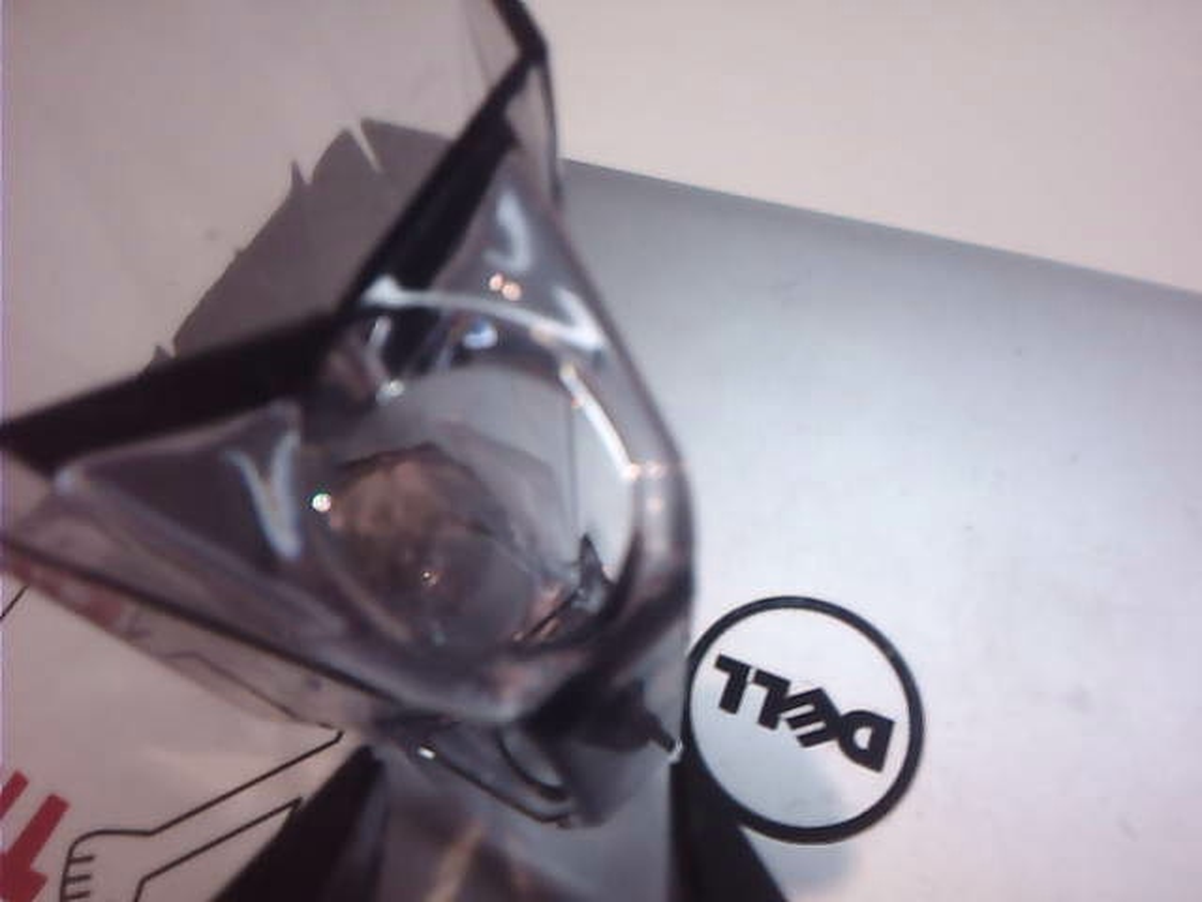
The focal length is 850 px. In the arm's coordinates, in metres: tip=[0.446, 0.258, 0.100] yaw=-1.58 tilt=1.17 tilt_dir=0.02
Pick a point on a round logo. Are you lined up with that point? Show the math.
Round logo: at (802, 713)
Spot straight below the gripper: (578, 862)
Gap right in the image ≈ 0.037 m
Gap up in the image ≈ 0.022 m
Image right, in the arm's axes = (cos(yaw), sin(yaw)) = (cos(-1.58), sin(-1.58)) = (-0.009, -1.000)
Image up, in the arm's axes = (-sin(yaw), cos(yaw)) = (1.000, -0.009)
Move = gap right * image right + gap up * image up = 0.037 * (-0.009, -1.000) + 0.022 * (1.000, -0.009) = (0.022, -0.037) m
New position = tip + move = (0.446, 0.258) + (0.022, -0.037) = (0.468, 0.221) m
Length of the move = sqrt(0.022^2 + (-0.037)^2) = 0.043 m
Lined up (within 0.02 m)? 0.043 >= 0.02, so no
